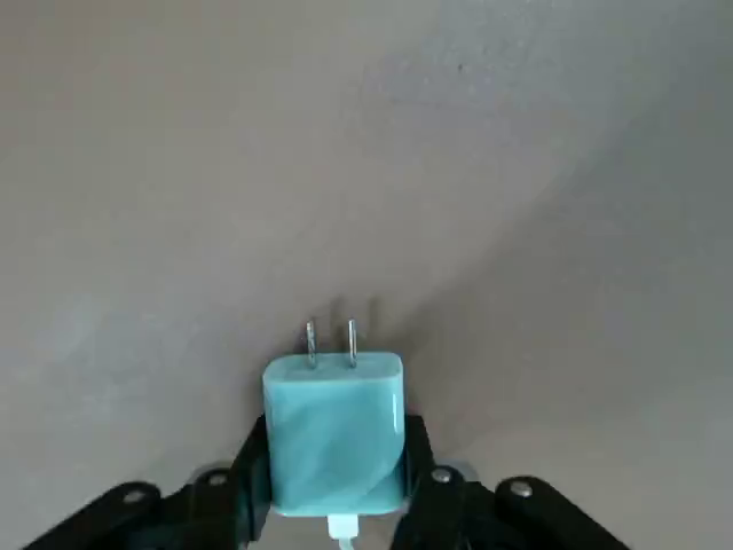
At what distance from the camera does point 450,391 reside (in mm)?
158

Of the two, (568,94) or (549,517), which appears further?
(568,94)

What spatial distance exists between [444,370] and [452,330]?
0.01 meters

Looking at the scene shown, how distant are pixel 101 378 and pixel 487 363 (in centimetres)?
13.8

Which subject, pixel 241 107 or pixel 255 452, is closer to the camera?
pixel 255 452

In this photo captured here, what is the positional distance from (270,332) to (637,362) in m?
0.13

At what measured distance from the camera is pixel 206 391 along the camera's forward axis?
0.519ft

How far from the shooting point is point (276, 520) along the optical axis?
0.16 meters

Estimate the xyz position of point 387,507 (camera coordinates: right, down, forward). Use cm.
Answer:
(0.6, 6.7, 12.9)

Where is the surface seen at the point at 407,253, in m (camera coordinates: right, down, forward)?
(0.013, -0.008, 0.152)

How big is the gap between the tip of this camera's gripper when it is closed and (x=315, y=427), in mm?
31

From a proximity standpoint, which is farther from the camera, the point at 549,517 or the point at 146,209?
the point at 146,209

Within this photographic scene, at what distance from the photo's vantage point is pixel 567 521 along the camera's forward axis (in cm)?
8.9

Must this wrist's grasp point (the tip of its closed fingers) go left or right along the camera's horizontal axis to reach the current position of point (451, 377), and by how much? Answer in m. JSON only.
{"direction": "right", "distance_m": 0.038}

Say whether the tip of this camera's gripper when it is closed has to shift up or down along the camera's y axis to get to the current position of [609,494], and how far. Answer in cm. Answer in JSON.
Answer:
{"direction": "down", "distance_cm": 2.6}

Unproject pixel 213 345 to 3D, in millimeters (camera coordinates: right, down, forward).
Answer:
(-54, 24, 156)

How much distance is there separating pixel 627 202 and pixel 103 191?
0.18m

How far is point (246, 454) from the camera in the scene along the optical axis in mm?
122

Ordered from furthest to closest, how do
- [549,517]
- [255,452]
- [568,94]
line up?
[568,94]
[255,452]
[549,517]

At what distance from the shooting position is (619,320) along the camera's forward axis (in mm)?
154

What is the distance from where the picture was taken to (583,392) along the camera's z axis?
15.7 cm

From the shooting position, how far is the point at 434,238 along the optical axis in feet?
0.49

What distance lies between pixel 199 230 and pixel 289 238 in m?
0.03

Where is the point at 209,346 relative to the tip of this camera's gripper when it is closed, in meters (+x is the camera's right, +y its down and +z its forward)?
(-0.048, -0.030, 0.001)

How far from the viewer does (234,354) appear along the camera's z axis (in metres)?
0.16

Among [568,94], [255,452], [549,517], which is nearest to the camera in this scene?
[549,517]

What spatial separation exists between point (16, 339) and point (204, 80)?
0.11 m
